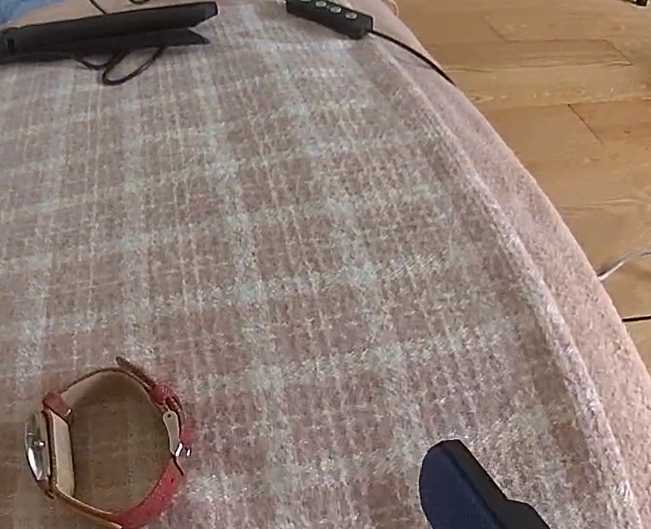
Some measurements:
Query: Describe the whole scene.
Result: A pink and white checked blanket covers a soft surface, with a wristwatch on a reddish strap lying on it at the lower left. Black items with cords sit near the far edge, and a wooden floor is visible on the right. A dark blue, rounded tip pokes in at the bottom, probably part of the gripper.
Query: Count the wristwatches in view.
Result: One wristwatch.
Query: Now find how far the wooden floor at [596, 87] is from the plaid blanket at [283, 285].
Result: roughly 97.6 cm
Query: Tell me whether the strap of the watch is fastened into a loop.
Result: Yes, it is.
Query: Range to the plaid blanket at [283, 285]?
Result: 22.9 cm or so.
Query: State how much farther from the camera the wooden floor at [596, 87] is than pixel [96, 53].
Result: Just about 58.3 cm.
